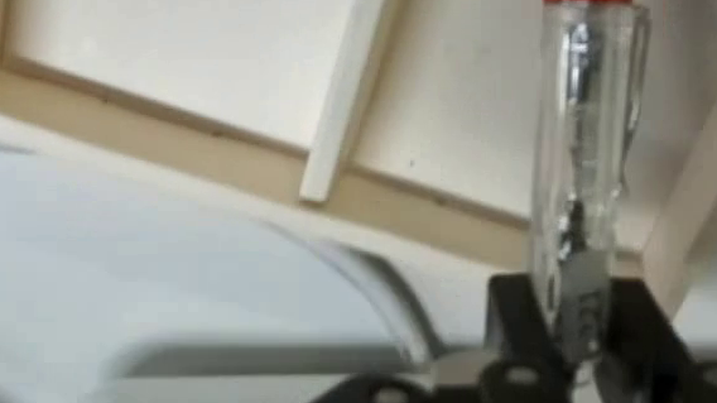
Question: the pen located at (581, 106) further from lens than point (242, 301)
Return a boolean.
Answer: false

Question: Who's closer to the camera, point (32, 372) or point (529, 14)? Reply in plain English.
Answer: Of point (529, 14) and point (32, 372), the one nearer the lens is point (529, 14).

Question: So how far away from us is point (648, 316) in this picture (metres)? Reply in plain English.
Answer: From the viewpoint of this photo, point (648, 316) is 0.148 m away.

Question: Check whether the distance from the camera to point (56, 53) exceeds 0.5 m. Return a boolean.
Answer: false

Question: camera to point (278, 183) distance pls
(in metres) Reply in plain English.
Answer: The distance from the camera to point (278, 183) is 0.229 m.

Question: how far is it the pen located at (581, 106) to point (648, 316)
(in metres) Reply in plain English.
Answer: Taking depth into account, the pen located at (581, 106) and point (648, 316) are 0.037 m apart.

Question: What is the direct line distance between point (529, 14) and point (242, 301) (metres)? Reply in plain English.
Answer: Taking depth into account, point (529, 14) and point (242, 301) are 0.111 m apart.

